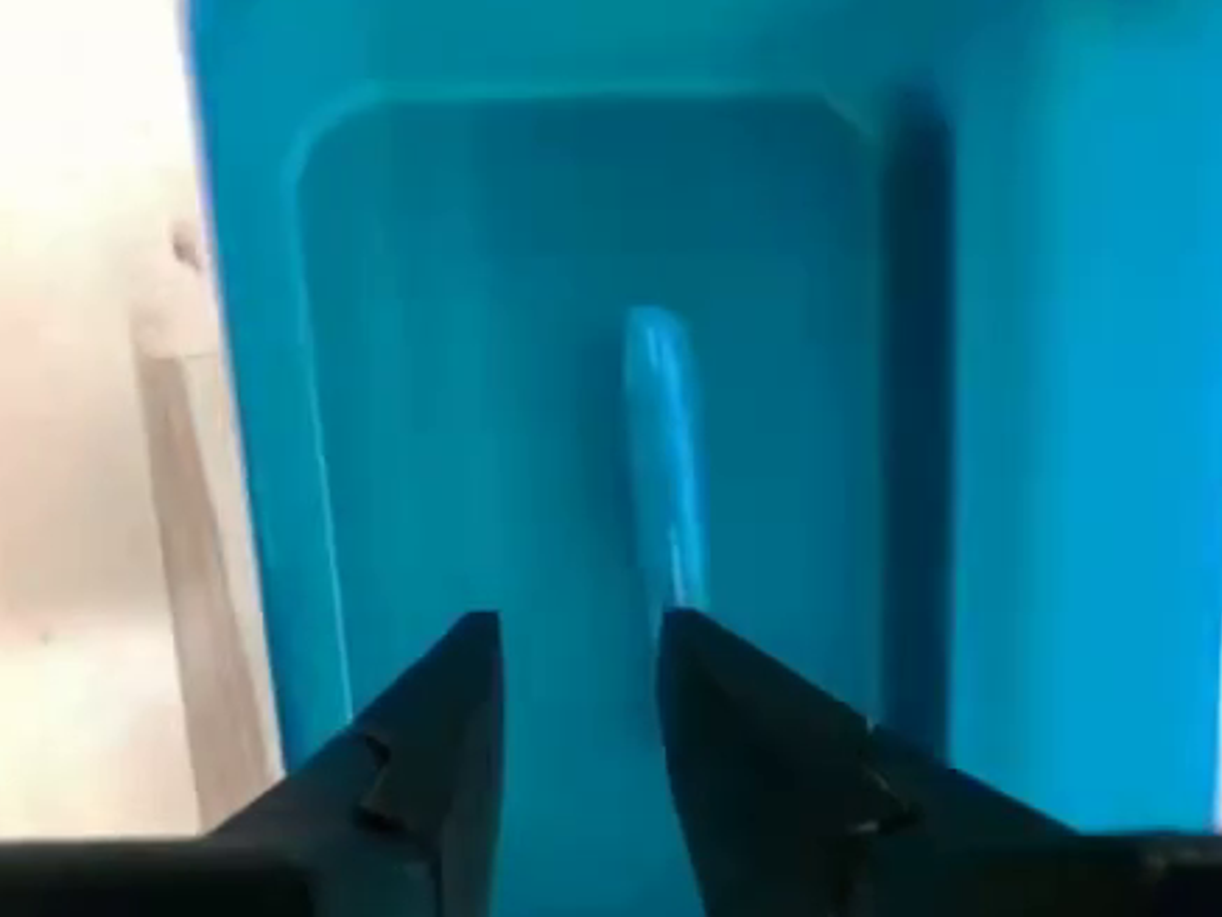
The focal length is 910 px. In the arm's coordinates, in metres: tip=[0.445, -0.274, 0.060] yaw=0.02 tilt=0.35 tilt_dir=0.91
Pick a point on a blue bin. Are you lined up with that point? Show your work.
Blue bin: at (521, 157)
Spot straight below the gripper: (480, 560)
Gap right in the image ≈ 0.006 m
Gap up in the image ≈ 0.072 m
Image right, in the arm's axes = (cos(yaw), sin(yaw)) = (cos(0.02), sin(0.02)) = (1.000, 0.020)
Image up, in the arm's axes = (-sin(yaw), cos(yaw)) = (-0.020, 1.000)
Move = gap right · image right + gap up · image up = 0.006 · (1.000, 0.020) + 0.072 · (-0.020, 1.000) = (0.005, 0.072) m
Goal = tip + move = (0.445, -0.274) + (0.005, 0.072) = (0.450, -0.202) m
Distance to move = √(0.005² + 0.072²) = 0.072 m
Lined up (within 0.02 m)? 0.072 ≥ 0.02, so no
